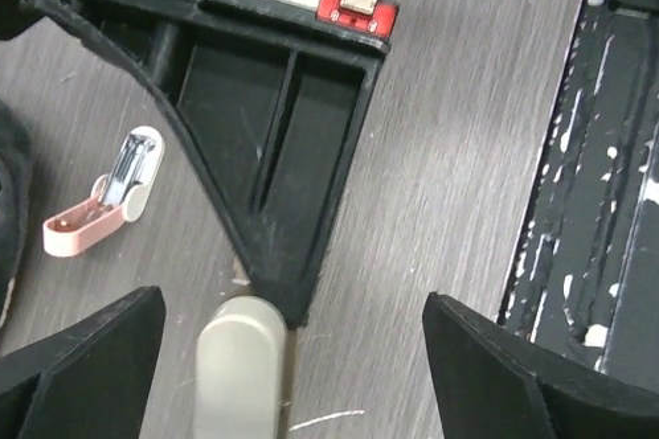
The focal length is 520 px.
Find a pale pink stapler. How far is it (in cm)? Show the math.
Pixel: (118, 199)
Opposite edges: (94, 184), (133, 221)
Span in the image = sqrt((133 - 94)**2 + (221 - 184)**2) = 54 px
True span ~ 3.5 cm
Distance = focal length * true span / span in the image = 520 * 3.5 / 54 = 33.7 cm
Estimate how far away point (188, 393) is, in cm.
34.2
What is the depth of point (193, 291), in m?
0.349
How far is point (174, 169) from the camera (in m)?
0.360
